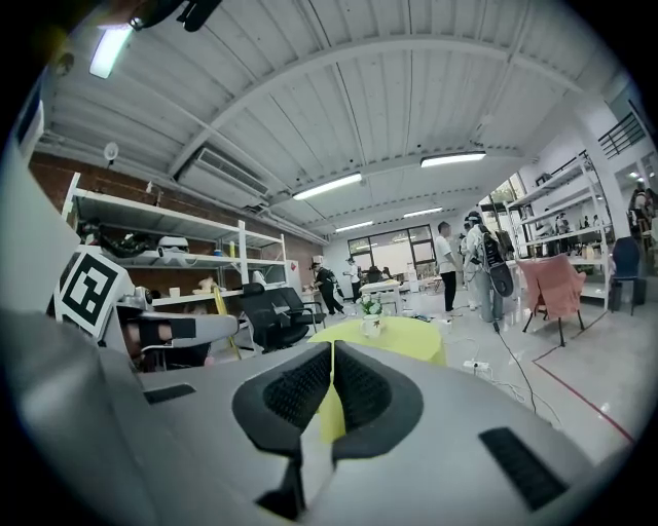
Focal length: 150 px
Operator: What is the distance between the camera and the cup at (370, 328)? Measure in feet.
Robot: 2.2
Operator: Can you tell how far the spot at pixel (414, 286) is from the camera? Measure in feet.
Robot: 17.9
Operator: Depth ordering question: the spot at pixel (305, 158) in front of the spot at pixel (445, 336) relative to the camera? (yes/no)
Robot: no
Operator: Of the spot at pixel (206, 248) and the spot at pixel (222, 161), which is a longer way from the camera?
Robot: spot at pixel (206, 248)
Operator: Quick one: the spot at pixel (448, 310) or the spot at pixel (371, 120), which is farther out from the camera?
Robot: spot at pixel (448, 310)
